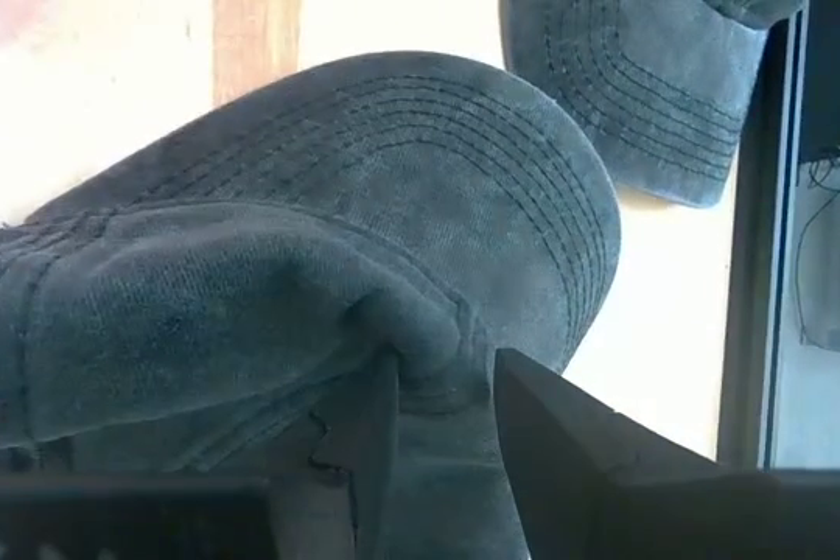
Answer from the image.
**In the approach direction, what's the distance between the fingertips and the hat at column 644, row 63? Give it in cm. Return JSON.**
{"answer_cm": 10.8}

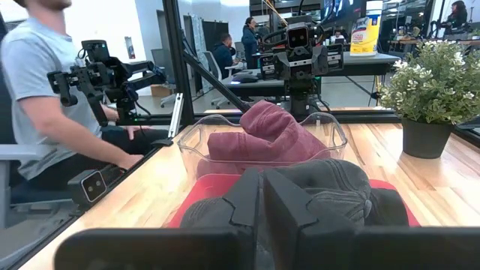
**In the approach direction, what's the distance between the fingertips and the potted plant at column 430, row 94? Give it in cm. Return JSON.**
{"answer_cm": 31.1}

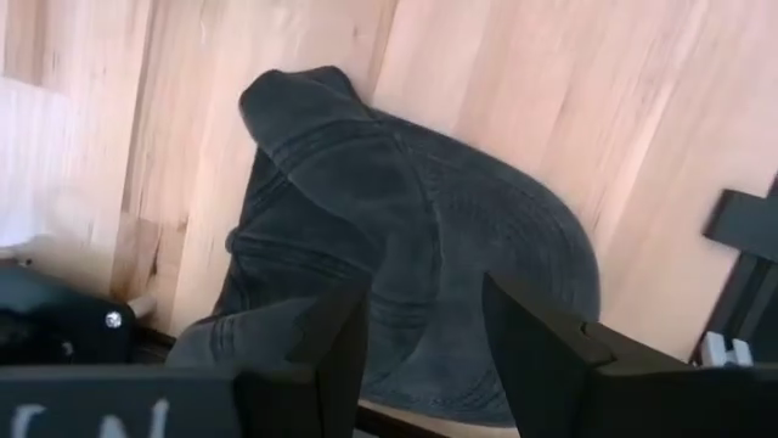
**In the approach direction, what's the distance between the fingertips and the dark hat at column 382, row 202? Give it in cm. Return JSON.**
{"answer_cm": 7.8}

